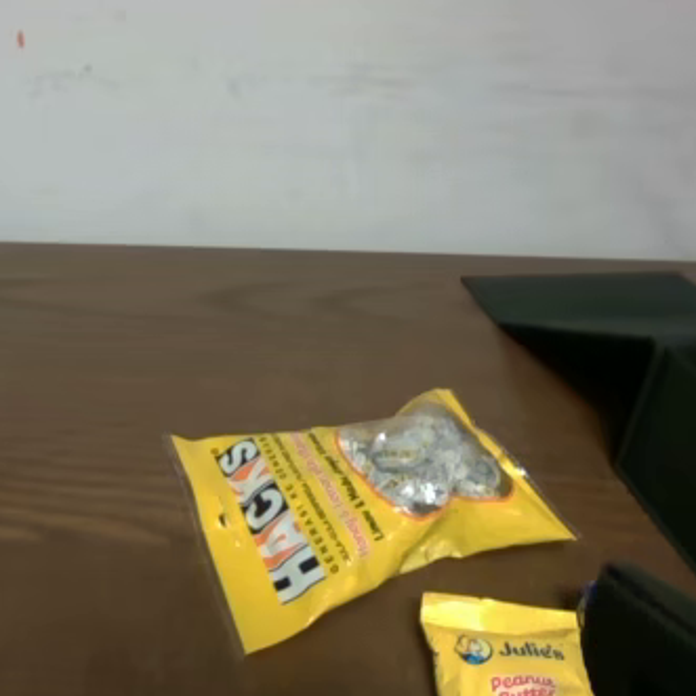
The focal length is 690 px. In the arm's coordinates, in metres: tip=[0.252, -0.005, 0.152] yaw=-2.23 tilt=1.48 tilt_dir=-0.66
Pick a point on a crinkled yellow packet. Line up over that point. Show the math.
Crinkled yellow packet: pixel (333, 503)
Where the gripper would land: below the picture
Gap right in the picture ≈ 0.034 m
Gap up in the picture ≈ 0.159 m
Picture right, in the arm's axes = (cos(yaw), sin(yaw)) = (cos(-2.23), sin(-2.23)) = (-0.612, -0.790)
Picture up, in the arm's axes = (-sin(yaw), cos(yaw)) = (0.790, -0.612)
Move = gap right × picture right + gap up × picture up = 0.034 × (-0.612, -0.790) + 0.159 × (0.790, -0.612) = (0.105, -0.124) m
New position = tip + move = (0.252, -0.005) + (0.105, -0.124) = (0.357, -0.129) m
Length of the move = √(0.105² + (-0.124)²) = 0.162 m
Lined up already (within 0.02 m)? 0.162 ≥ 0.02, so no
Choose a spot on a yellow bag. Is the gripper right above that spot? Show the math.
Yellow bag: pixel (509, 671)
Where the gripper would land: below the picture
Gap right in the picture ≈ 0.093 m
Gap up in the picture ≈ 0.084 m
Picture right, in the arm's axes = (cos(yaw), sin(yaw)) = (cos(-2.23), sin(-2.23)) = (-0.612, -0.790)
Picture up, in the arm's axes = (-sin(yaw), cos(yaw)) = (0.790, -0.612)
Move = gap right × picture right + gap up × picture up = 0.093 × (-0.612, -0.790) + 0.084 × (0.790, -0.612) = (0.009, -0.125) m
New position = tip + move = (0.252, -0.005) + (0.009, -0.125) = (0.261, -0.130) m
Length of the move = √(0.009² + (-0.125)²) = 0.125 m
Lined up (within 0.02 m)? 0.125 ≥ 0.02, so no
